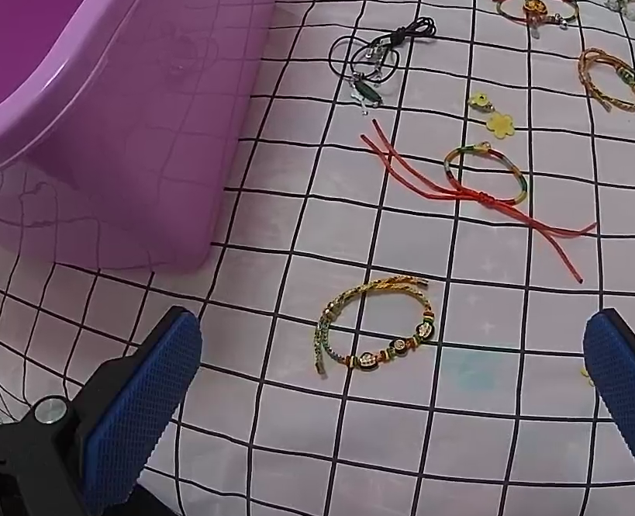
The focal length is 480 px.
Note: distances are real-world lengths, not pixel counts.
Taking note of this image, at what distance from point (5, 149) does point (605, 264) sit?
0.991 ft

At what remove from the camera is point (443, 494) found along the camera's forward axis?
0.230 metres

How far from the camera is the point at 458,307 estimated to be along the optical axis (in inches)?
10.31

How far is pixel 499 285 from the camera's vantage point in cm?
26.2

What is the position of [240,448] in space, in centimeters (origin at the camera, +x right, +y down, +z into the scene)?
(-4.6, 11.0, 25.6)

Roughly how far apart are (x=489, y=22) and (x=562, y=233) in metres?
0.190

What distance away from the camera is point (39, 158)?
0.504ft

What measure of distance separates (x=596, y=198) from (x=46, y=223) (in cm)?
33.1

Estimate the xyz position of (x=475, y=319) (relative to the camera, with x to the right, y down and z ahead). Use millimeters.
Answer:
(88, 36, 258)

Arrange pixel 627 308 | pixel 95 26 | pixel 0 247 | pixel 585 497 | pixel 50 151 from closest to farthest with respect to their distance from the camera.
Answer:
1. pixel 95 26
2. pixel 50 151
3. pixel 585 497
4. pixel 627 308
5. pixel 0 247

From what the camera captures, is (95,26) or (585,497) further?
(585,497)

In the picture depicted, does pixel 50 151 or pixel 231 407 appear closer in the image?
pixel 50 151

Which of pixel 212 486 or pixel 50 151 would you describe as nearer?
pixel 50 151

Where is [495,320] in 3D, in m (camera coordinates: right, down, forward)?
(0.099, 0.037, 0.255)

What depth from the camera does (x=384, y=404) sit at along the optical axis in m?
0.250

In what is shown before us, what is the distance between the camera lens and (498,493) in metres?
0.223

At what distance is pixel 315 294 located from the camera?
0.276 m

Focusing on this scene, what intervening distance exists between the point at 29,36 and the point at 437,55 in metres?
0.353

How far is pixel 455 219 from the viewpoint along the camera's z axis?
279mm

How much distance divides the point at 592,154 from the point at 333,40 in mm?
215

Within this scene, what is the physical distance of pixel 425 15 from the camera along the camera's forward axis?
1.122 feet

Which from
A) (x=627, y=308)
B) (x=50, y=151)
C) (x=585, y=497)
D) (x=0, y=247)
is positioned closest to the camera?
(x=50, y=151)

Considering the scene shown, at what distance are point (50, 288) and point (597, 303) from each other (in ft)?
1.205
